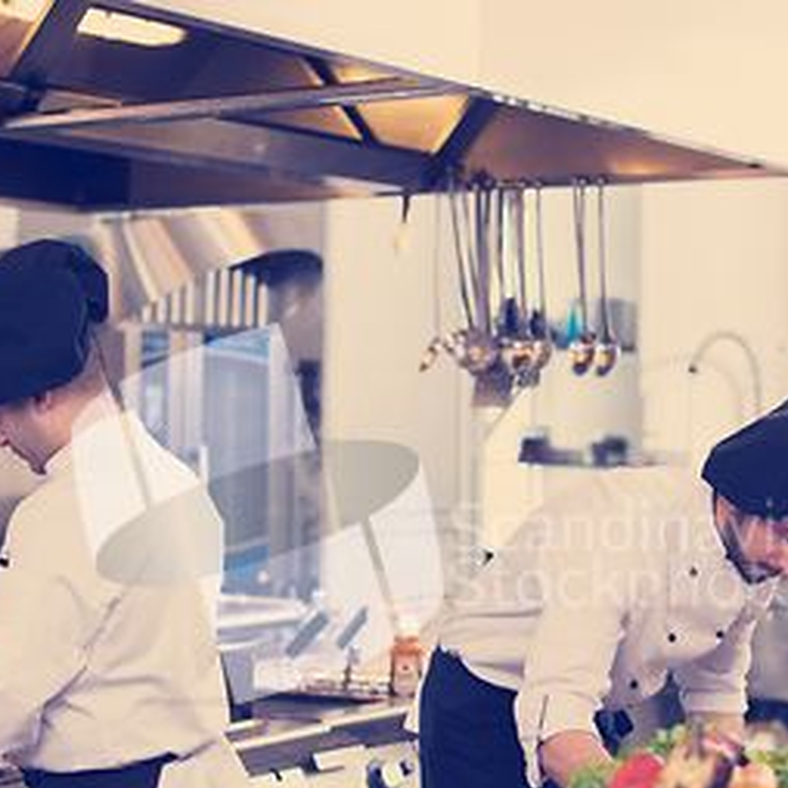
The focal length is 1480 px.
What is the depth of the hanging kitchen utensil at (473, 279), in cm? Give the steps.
Endpoints: (466, 186), (475, 375)
Actual size ≈ 40.1 cm
Size in pixels = √((475 - 466)² + (375 - 186)²) = 189 px
Distance = focal length · actual size / size in pixels = 1480 · 40.1 / 189 = 314.0 cm
